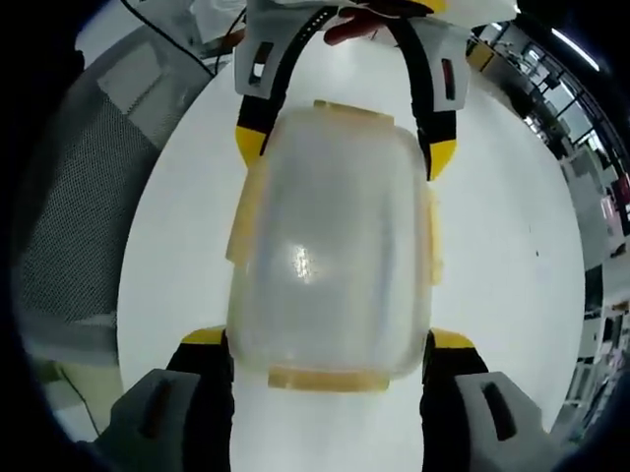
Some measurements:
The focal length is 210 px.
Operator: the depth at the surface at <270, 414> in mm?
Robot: Roughly 133 millimeters
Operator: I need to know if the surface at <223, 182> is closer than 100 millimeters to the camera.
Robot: No
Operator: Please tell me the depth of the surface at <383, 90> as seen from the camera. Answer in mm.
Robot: Roughly 253 millimeters
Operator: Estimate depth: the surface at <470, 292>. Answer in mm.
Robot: Roughly 183 millimeters
